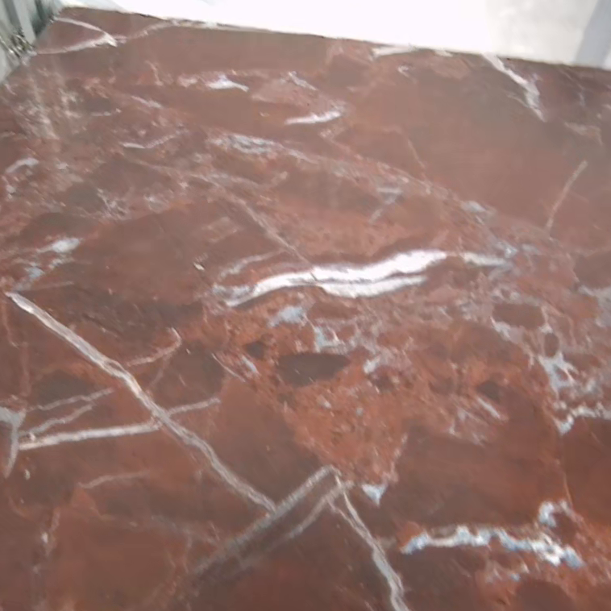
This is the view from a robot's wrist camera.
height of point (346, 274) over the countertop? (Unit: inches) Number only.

0.0

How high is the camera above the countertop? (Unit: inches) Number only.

6.8

